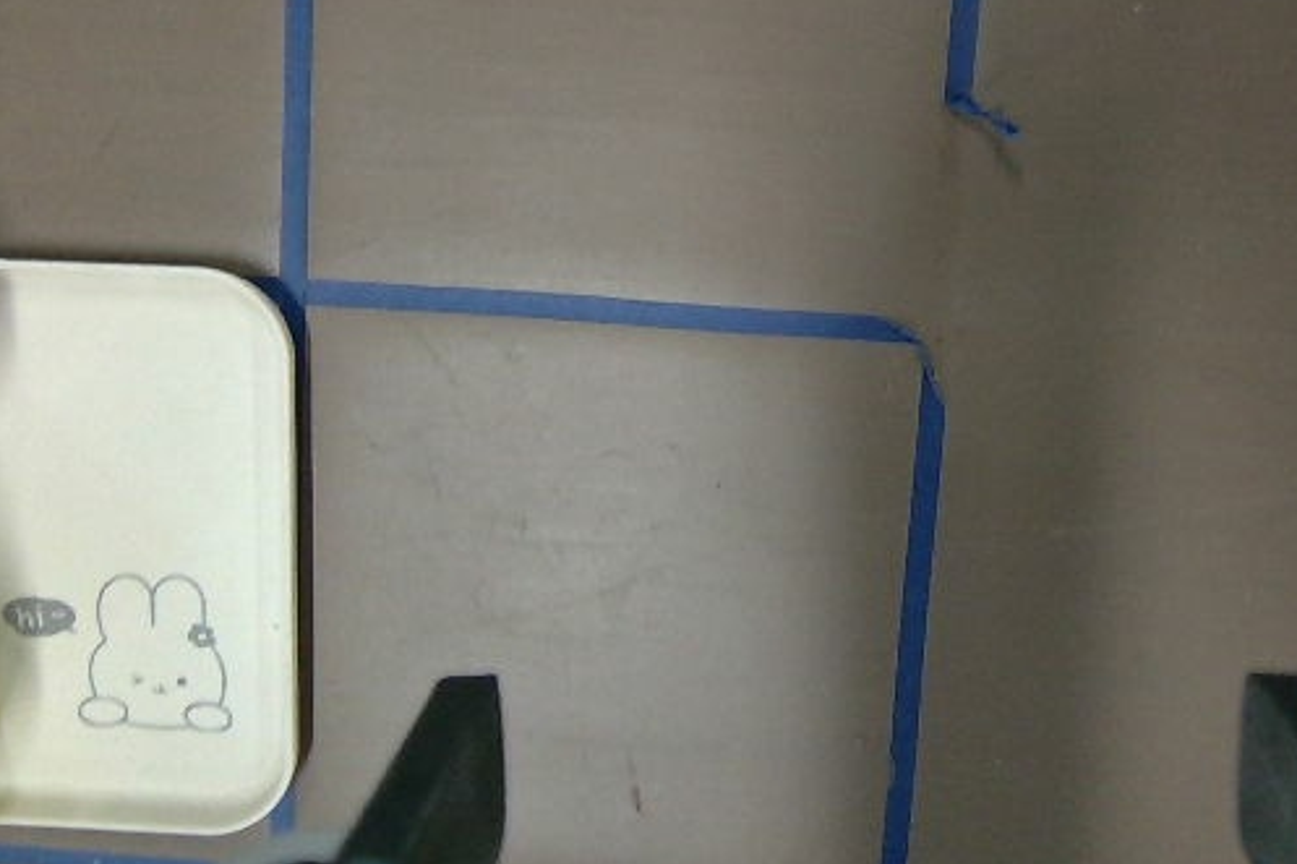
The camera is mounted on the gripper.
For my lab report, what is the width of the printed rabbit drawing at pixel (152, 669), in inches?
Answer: Approximately 1.9 inches
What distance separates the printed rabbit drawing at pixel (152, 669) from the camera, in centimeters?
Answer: Approximately 46.8 centimeters
